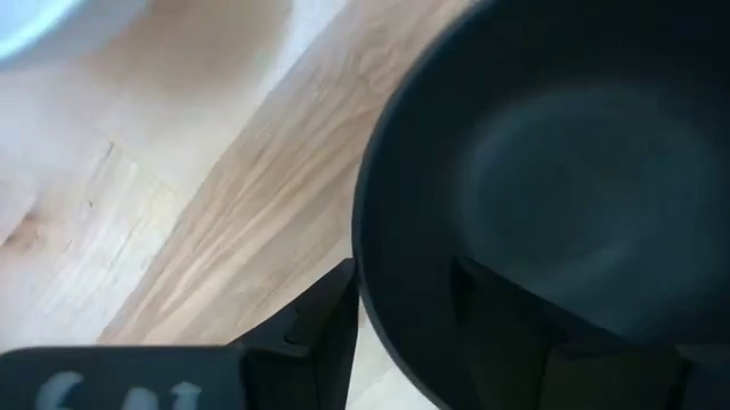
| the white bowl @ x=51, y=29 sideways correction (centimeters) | 8.2 to the left |
